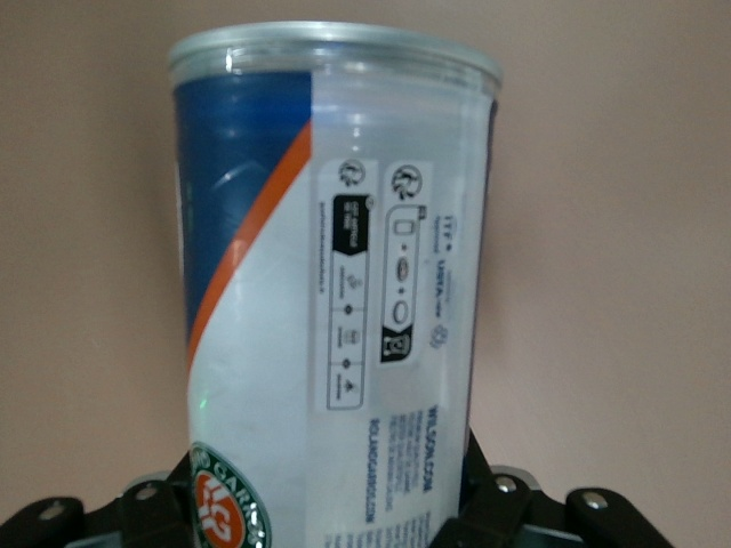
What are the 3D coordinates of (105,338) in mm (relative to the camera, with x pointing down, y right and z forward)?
(41, -173, 289)

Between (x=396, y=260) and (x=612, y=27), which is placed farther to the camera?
(x=612, y=27)

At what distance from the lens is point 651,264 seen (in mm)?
231

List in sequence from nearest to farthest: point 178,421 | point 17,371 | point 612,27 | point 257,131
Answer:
point 257,131
point 612,27
point 178,421
point 17,371

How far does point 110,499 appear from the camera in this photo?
0.951ft

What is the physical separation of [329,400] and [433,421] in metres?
0.027

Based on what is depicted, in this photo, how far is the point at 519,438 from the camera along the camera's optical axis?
0.244 meters

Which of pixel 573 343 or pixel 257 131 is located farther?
pixel 573 343

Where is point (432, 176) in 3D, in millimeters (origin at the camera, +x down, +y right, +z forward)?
(-22, 14, 97)

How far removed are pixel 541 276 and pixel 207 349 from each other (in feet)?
0.633

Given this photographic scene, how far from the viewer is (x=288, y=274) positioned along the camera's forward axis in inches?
3.69

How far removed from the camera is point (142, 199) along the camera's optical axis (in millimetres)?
282

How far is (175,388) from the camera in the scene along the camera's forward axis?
281mm

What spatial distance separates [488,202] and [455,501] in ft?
0.560

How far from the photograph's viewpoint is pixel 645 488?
0.234 m

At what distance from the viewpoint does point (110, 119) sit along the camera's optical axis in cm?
28.6

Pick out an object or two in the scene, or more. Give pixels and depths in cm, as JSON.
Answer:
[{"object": "can", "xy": [330, 285], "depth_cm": 9.4}]
